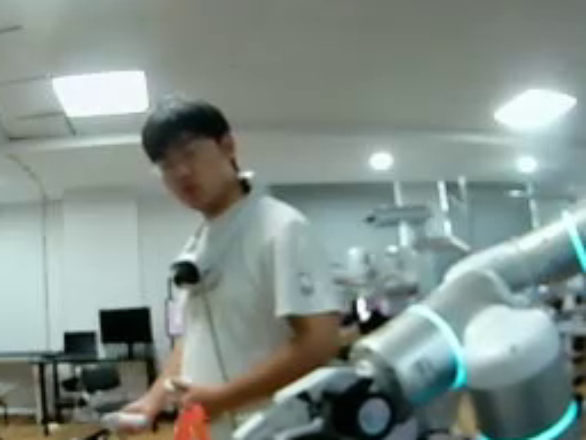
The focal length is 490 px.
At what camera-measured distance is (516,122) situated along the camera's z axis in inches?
179.43

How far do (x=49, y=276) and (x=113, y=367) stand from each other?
2.308 metres

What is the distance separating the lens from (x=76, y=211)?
4.847 meters

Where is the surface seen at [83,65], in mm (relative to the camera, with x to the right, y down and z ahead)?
(-1201, -945, 2589)

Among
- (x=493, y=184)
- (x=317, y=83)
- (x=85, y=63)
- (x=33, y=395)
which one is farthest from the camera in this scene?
(x=493, y=184)

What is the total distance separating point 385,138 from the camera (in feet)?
14.793

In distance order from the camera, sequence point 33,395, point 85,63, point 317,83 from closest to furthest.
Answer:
1. point 85,63
2. point 317,83
3. point 33,395

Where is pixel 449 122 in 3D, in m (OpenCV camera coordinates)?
(1.562, -0.946, 4.532)

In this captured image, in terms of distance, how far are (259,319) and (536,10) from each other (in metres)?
2.717

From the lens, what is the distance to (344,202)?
5.468 m

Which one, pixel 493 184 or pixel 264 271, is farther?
pixel 493 184

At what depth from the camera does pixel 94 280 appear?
4.772m

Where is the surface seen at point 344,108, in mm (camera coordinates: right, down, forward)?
(449, -916, 3964)

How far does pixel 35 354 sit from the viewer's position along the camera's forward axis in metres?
4.364

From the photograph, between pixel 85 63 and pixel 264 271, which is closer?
pixel 264 271

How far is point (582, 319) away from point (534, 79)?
80.48 inches

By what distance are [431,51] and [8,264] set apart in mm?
4568

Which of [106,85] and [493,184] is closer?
[106,85]

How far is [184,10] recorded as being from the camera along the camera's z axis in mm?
2282

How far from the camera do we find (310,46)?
9.430 feet

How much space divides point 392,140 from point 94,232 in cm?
320.7

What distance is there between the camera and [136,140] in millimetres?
3783

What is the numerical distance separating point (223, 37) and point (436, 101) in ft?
6.942
